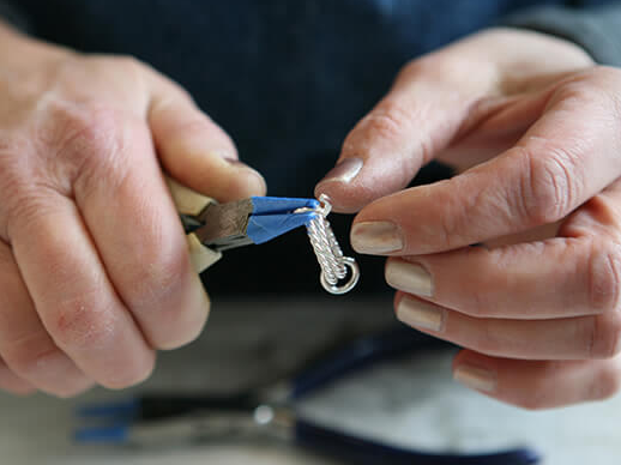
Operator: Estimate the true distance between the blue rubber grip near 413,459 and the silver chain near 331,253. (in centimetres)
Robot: 7.0 centimeters.
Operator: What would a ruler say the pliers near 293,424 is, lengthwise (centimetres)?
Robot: 12.7 centimeters.
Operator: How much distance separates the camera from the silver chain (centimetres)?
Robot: 21.8 centimeters.
